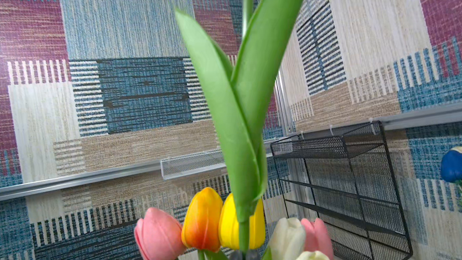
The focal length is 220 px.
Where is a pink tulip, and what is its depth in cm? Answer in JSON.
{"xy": [158, 229], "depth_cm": 17.1}
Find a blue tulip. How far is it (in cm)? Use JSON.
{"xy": [454, 161], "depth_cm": 30.5}
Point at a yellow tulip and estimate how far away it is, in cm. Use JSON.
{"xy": [228, 225], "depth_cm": 16.0}
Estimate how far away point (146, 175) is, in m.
0.695
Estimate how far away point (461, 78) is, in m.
0.397
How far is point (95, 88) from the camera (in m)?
0.659
